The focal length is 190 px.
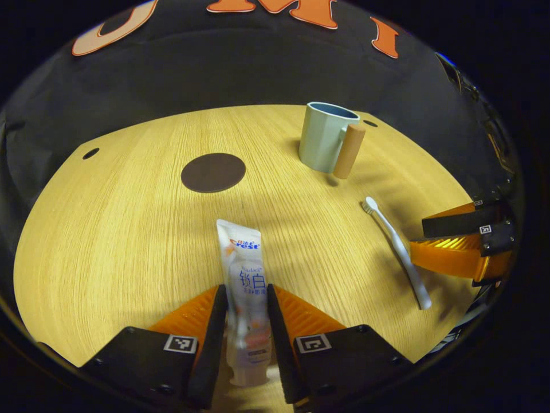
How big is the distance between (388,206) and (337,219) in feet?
0.354

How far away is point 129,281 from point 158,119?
1.934 feet

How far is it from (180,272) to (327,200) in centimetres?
21.0

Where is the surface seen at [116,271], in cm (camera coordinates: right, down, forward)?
(-17.6, 8.4, 13.7)

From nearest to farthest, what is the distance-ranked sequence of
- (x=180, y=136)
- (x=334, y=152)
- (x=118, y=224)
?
(x=118, y=224) → (x=334, y=152) → (x=180, y=136)

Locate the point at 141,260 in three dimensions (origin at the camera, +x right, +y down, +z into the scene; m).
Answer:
(-0.145, 0.069, 0.155)

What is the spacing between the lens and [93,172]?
0.824 ft

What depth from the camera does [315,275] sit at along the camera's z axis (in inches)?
6.71

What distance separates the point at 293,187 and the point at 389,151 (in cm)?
34.6

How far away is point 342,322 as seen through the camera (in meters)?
0.135

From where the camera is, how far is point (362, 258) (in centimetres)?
18.8

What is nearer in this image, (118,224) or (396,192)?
(118,224)

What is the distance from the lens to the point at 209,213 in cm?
21.3

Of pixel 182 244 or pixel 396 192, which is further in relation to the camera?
pixel 396 192

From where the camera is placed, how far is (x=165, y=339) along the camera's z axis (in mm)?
52

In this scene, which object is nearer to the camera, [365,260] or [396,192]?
[365,260]

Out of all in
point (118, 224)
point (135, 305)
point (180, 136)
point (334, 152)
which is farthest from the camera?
point (180, 136)

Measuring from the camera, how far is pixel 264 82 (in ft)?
1.616

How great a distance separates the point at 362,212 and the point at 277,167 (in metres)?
0.153

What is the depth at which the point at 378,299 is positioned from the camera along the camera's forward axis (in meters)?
0.154

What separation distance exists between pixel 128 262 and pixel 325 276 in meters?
0.218

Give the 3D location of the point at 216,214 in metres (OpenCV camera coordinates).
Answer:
(-0.070, 0.011, 0.213)

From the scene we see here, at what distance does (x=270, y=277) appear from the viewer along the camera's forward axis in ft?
0.539
